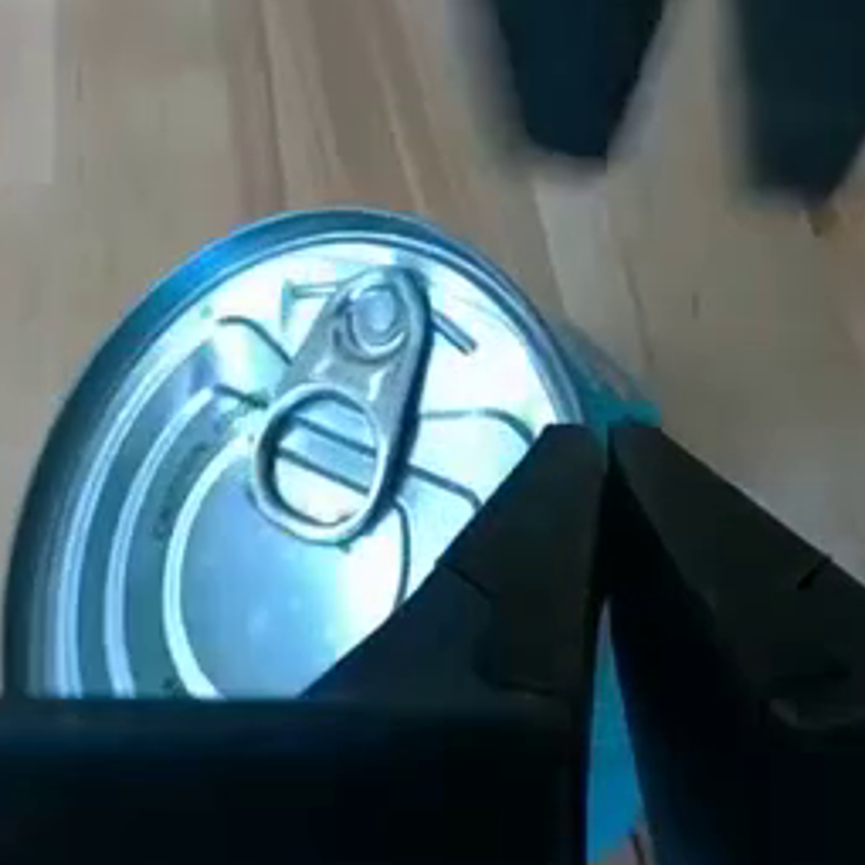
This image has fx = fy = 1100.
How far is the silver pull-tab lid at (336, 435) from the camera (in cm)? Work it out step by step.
Real span: about 3.2 cm
Opposite edges: (292, 530), (413, 275)
Span in pixels = sqrt((413 - 292)^2 + (530 - 275)^2) = 282 px
Distance = focal length * real span / span in pixels = 1100 * 3.2 / 282 = 12.5 cm
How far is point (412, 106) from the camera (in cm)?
21.0
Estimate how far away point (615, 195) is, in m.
0.196
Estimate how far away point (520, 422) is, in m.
0.123
